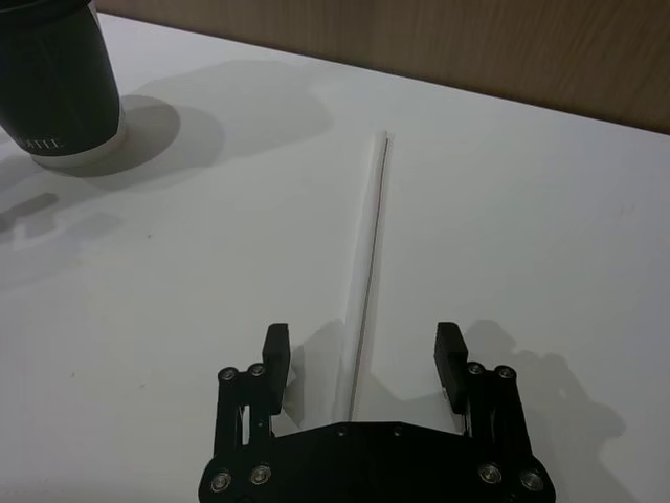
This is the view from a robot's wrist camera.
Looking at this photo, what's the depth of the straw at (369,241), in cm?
22.9 cm
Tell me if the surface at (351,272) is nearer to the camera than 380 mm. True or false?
true
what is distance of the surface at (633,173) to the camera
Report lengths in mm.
272 mm
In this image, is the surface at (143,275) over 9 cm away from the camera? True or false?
true
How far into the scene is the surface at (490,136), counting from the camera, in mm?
291 mm
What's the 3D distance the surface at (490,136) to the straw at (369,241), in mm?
134 mm
